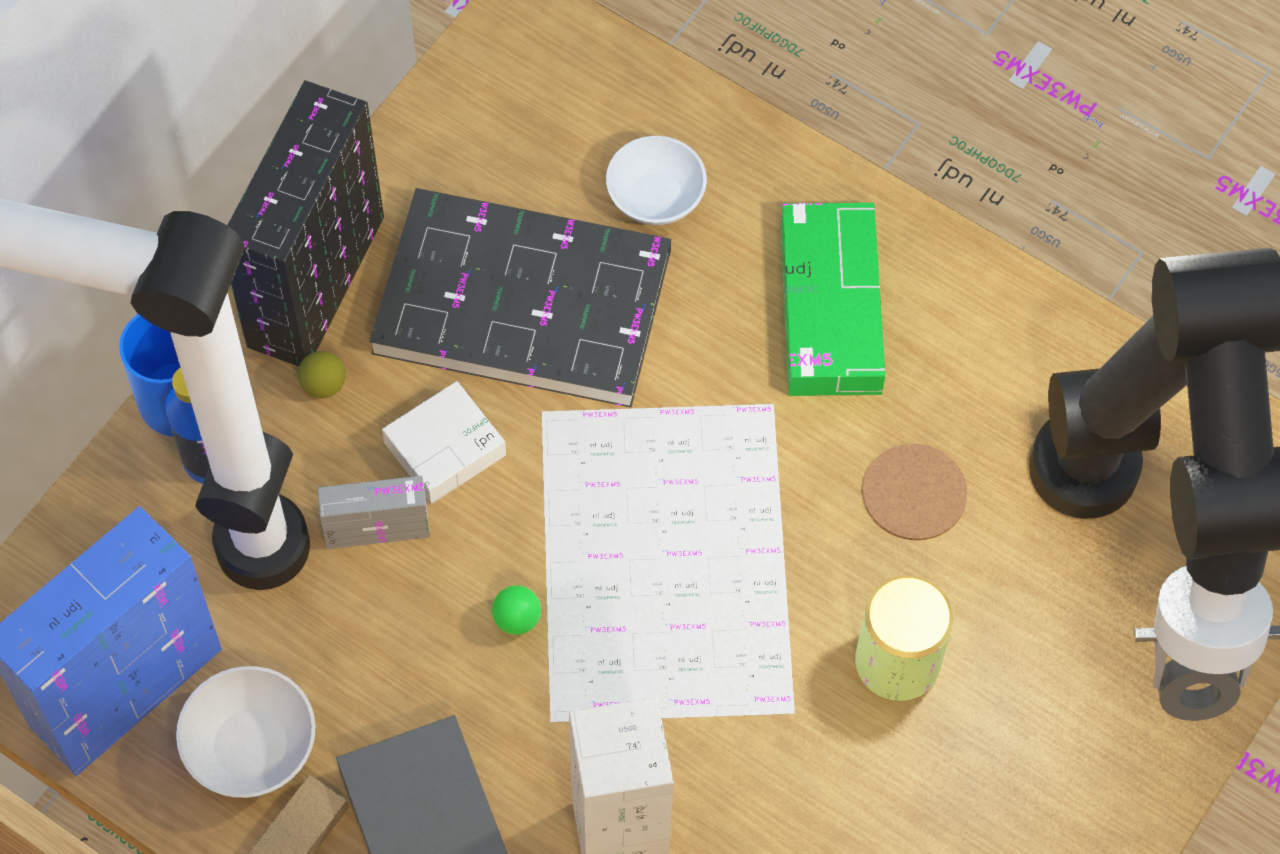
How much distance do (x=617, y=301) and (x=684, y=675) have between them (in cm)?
36.0

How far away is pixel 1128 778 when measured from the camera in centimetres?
241.7

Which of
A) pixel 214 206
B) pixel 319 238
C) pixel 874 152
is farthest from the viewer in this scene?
pixel 874 152

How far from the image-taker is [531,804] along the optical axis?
2.403 metres

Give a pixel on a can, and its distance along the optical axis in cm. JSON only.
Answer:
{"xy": [903, 638], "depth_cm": 235.3}

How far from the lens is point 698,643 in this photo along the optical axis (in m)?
2.467

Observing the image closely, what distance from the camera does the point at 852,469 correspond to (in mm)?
2542

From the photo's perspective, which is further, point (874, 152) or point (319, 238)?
point (874, 152)

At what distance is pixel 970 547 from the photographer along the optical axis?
2510 mm

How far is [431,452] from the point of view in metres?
2.512

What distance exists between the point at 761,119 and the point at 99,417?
0.759m

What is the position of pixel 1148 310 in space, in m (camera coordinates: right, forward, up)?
(0.653, 3.643, 0.150)

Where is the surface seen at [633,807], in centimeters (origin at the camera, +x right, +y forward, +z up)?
(-0.5, 221.3, -29.7)

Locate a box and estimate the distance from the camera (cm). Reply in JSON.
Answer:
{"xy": [832, 299], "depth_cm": 257.3}

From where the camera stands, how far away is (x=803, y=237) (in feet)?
8.534

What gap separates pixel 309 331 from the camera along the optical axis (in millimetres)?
2544

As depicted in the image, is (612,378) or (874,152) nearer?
(612,378)

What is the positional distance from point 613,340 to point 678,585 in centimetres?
23.8

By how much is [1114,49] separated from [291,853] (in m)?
1.932
